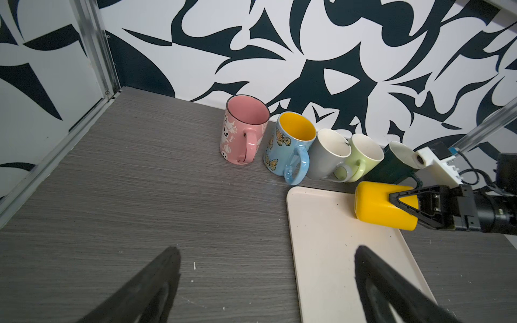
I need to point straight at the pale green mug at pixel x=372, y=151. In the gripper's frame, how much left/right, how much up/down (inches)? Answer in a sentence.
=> It's 10.5 in to the right and 4.2 in down in the gripper's frame.
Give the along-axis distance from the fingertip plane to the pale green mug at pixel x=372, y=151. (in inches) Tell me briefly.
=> Around 13.3 in to go.
